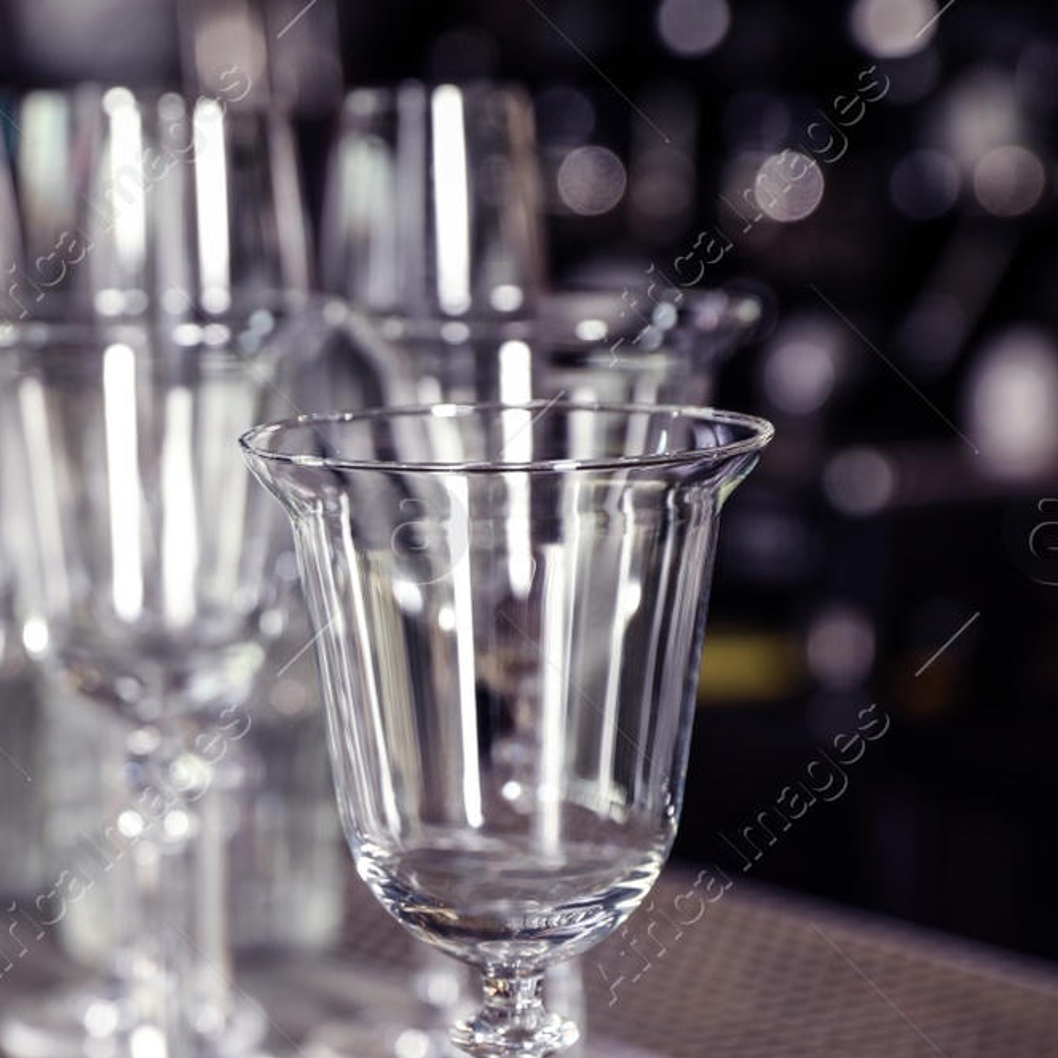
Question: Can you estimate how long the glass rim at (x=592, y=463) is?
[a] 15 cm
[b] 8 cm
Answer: b

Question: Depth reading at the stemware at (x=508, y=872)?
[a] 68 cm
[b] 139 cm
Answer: a

